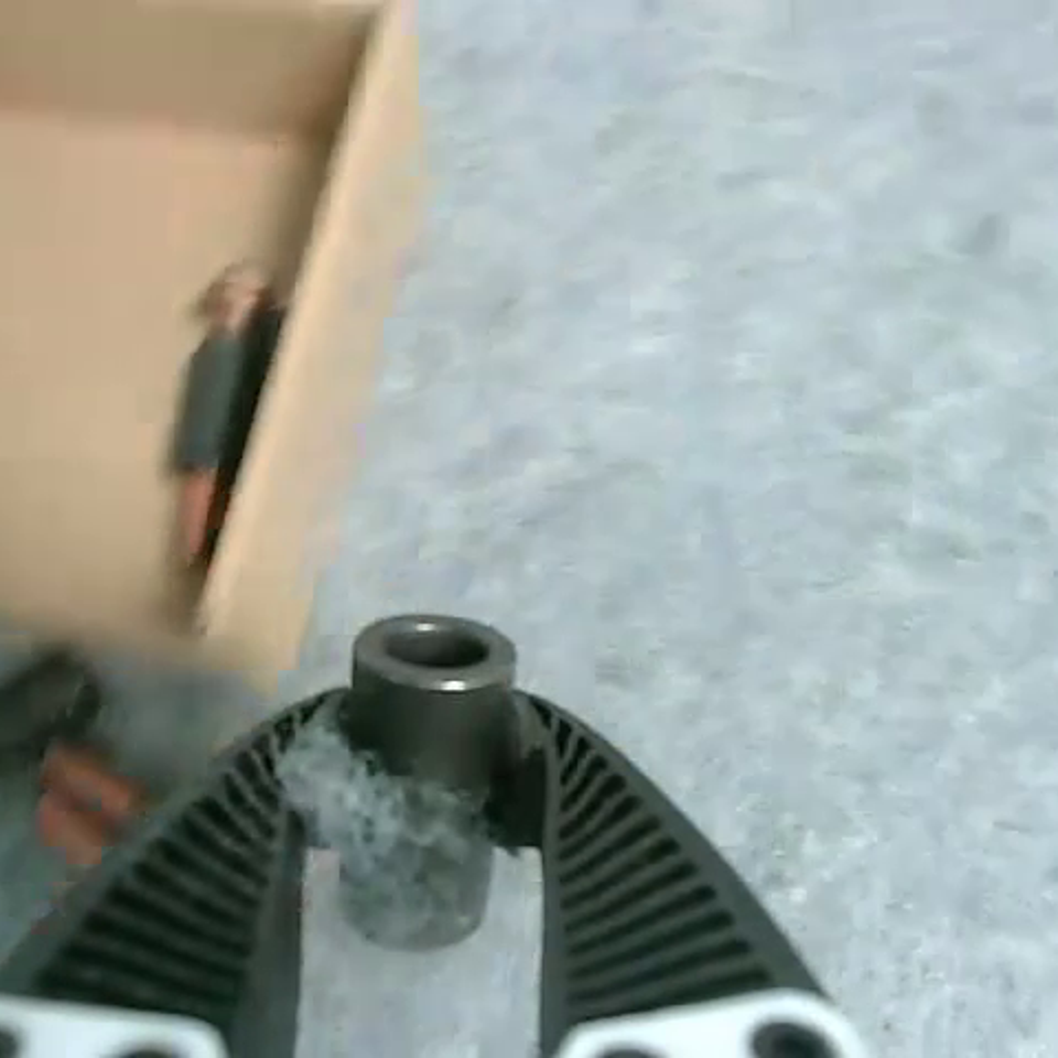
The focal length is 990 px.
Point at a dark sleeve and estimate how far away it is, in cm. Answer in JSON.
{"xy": [217, 364], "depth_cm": 24.7}
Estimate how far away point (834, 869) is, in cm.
21.1
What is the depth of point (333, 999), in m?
0.213
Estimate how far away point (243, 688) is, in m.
0.237
